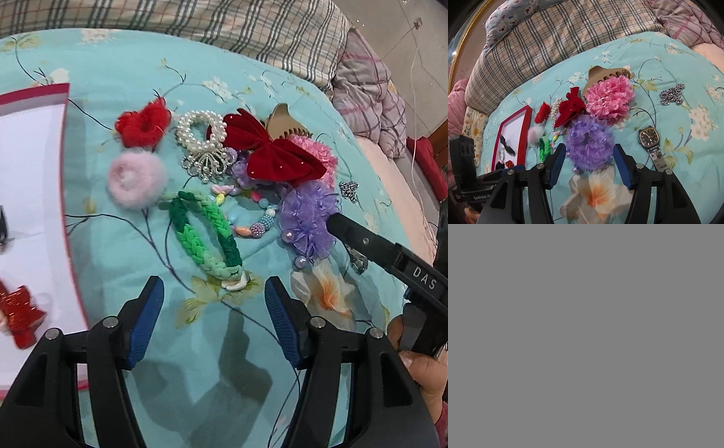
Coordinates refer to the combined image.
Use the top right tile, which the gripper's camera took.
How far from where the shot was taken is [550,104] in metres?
0.294

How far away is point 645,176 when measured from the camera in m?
0.060

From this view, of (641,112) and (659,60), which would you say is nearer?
(641,112)

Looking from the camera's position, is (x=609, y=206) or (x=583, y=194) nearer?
(x=609, y=206)

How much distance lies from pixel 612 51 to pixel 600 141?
0.970ft

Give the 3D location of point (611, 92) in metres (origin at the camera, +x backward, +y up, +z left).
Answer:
(-0.162, 0.041, -0.037)

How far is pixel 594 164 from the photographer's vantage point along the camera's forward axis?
0.421ft

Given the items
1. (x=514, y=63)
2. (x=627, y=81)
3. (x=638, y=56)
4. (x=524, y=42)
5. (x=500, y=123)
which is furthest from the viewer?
(x=500, y=123)

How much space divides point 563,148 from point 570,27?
0.476 m

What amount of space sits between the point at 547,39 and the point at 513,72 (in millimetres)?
228

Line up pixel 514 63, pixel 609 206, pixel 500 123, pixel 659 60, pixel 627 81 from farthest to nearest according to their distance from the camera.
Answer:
pixel 500 123
pixel 514 63
pixel 659 60
pixel 627 81
pixel 609 206

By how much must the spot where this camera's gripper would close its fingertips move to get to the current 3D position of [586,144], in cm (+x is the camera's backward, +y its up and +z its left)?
(-0.7, 0.2, 0.4)

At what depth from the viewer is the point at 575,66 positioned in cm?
33.4

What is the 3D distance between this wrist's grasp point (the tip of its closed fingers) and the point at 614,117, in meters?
0.057

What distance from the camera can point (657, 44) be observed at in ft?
0.728

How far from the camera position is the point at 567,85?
11.59 inches

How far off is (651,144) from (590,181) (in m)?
0.099

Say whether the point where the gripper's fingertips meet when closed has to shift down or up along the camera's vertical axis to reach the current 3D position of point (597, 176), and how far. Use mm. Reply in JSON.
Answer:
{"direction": "down", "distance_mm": 44}

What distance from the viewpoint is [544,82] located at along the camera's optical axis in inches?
14.93

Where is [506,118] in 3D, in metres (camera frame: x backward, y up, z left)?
(-0.373, -0.004, 0.364)

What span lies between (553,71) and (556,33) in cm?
18.9

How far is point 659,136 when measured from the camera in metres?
0.125

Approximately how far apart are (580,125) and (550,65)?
0.406 meters

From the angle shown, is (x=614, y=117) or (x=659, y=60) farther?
(x=659, y=60)

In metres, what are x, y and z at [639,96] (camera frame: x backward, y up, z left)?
(-0.172, 0.040, -0.092)

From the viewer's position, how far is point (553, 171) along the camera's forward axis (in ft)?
0.238

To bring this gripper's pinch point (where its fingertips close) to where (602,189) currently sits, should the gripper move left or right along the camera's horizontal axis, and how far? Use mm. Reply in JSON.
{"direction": "right", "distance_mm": 18}
